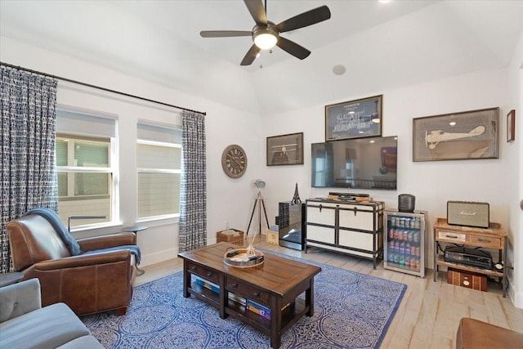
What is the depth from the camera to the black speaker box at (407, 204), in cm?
338.5
